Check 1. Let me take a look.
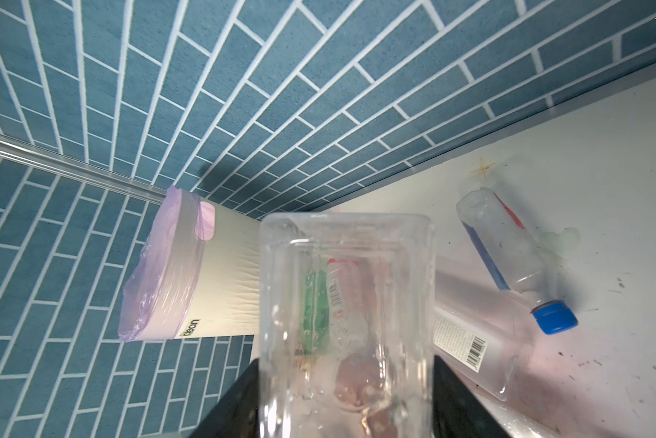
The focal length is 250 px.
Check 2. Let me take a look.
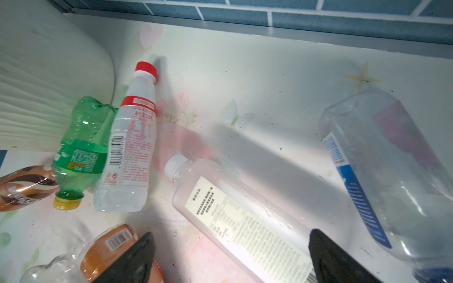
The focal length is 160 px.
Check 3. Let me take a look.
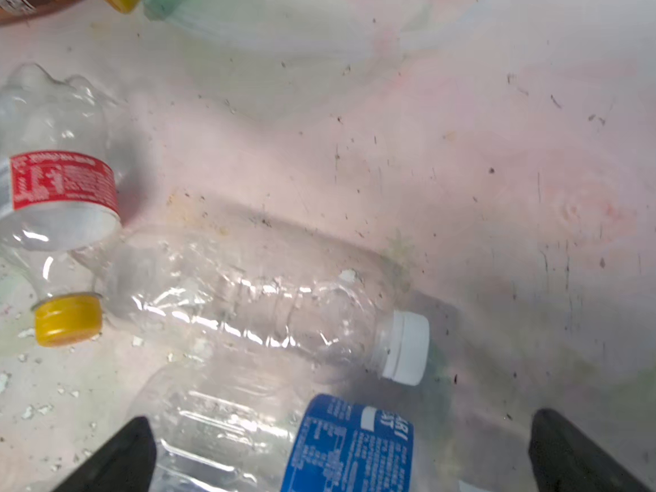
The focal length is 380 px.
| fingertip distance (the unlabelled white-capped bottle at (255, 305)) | 6 inches |
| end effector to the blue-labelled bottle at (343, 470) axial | 1 inch |
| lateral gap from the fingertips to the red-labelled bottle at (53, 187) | left 6 inches |
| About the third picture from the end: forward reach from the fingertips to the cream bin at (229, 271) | 12 inches |
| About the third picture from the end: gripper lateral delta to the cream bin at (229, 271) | left 8 inches |
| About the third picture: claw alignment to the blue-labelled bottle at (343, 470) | right 0 inches / down 2 inches |
